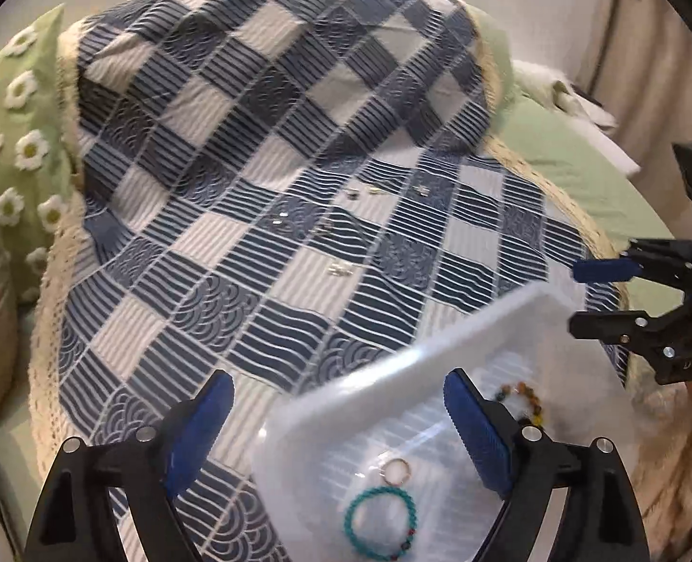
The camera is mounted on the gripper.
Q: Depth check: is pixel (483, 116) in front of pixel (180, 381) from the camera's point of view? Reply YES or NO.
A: NO
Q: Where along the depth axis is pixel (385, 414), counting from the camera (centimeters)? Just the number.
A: 21
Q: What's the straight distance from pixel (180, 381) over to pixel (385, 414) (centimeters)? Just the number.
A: 17
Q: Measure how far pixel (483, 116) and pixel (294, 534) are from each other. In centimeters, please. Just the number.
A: 61
